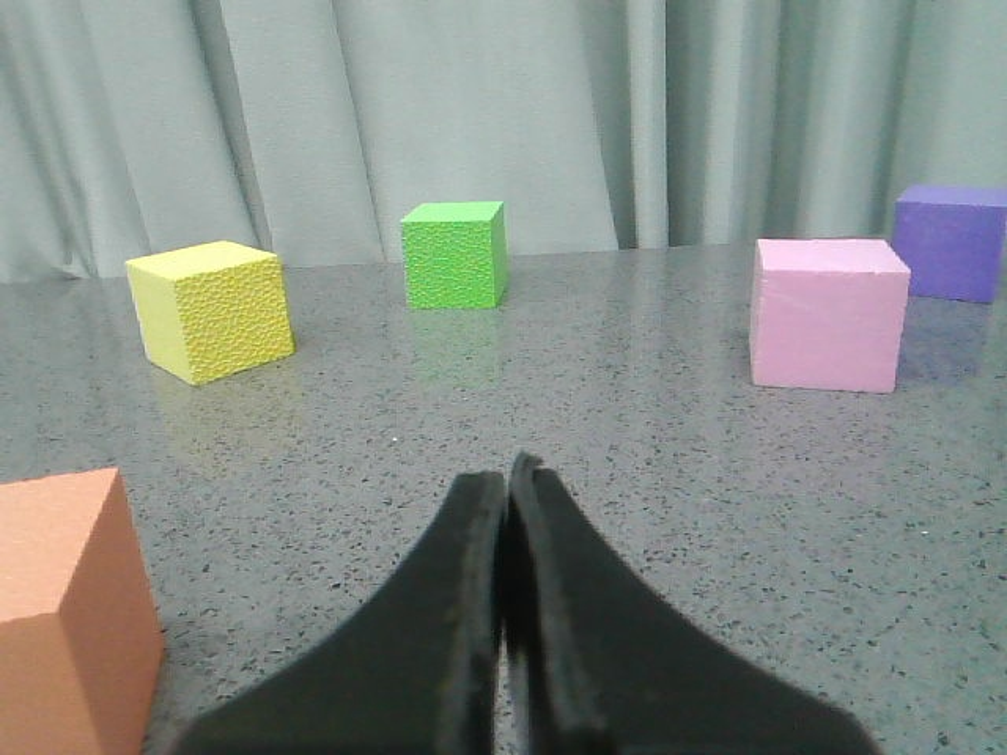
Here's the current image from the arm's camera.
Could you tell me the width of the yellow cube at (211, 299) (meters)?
0.084 meters

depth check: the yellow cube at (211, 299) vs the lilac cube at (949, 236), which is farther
the lilac cube

